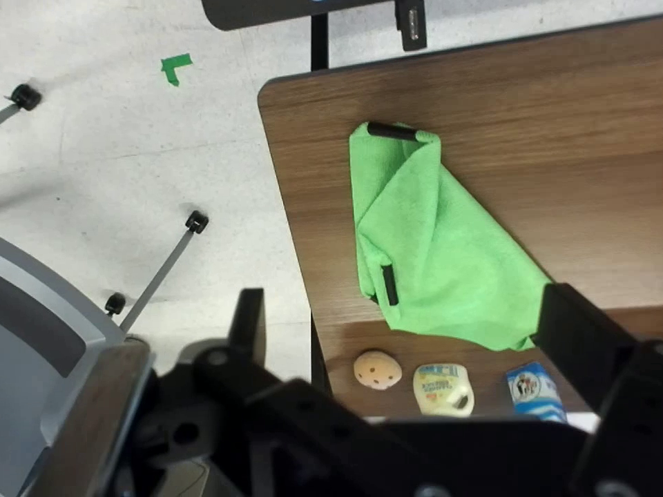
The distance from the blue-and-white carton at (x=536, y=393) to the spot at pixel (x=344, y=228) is 28.3 cm.
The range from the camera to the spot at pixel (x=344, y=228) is 52.5 cm.
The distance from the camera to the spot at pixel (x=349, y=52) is 111.6 cm.
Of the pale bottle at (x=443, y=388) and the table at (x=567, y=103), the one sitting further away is the pale bottle.
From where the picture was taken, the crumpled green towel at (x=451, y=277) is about 53.0 cm away.
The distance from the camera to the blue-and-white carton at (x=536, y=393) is 56.6 cm.
